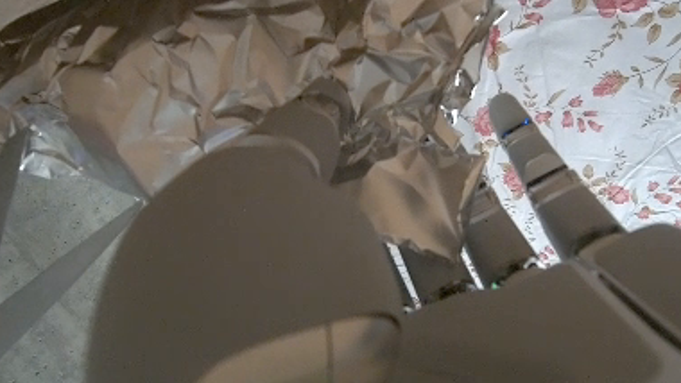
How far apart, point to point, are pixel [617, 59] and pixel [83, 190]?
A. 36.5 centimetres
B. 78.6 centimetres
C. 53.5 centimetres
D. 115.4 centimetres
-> D. 115.4 centimetres
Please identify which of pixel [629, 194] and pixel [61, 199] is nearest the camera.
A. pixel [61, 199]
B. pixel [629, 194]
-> B. pixel [629, 194]
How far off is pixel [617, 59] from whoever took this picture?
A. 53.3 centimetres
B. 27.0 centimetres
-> A. 53.3 centimetres
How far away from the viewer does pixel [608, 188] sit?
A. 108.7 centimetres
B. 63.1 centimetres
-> B. 63.1 centimetres
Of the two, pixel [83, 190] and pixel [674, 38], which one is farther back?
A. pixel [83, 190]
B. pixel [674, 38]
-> A. pixel [83, 190]
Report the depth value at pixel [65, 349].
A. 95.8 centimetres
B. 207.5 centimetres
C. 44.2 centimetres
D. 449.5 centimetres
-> A. 95.8 centimetres
